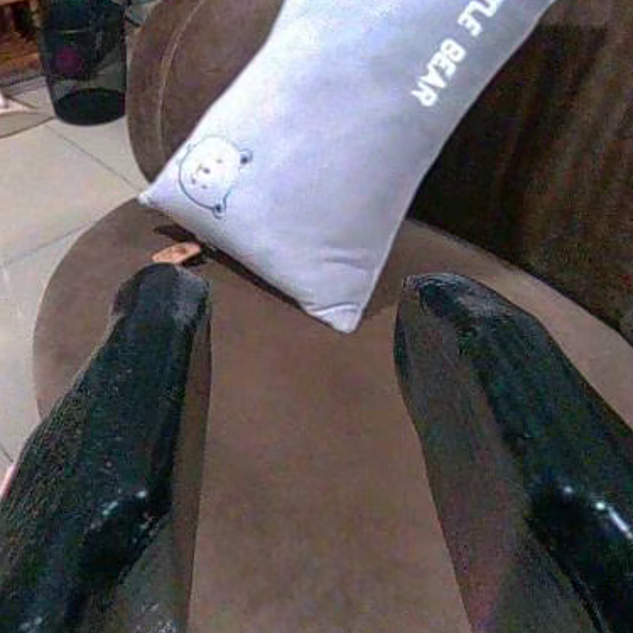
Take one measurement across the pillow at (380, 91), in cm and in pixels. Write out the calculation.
True size ≈ 21.1 cm
Edge pixels: (273, 23), (448, 135)
Apparent size = √((448 − 273)² + (135 − 23)²) = 208 px
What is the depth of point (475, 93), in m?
0.638
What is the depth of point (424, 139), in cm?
62.9
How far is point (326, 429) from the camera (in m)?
0.572
